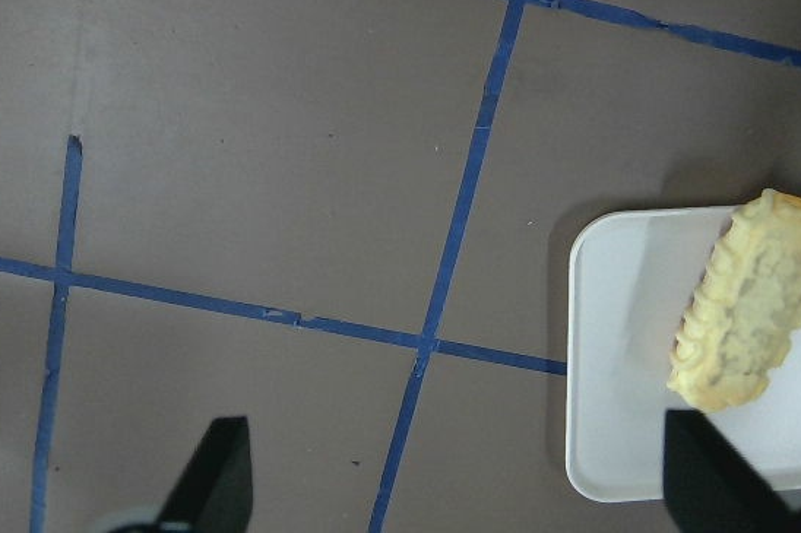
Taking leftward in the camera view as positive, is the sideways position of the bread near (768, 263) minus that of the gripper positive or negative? negative
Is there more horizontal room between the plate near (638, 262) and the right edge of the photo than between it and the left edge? no
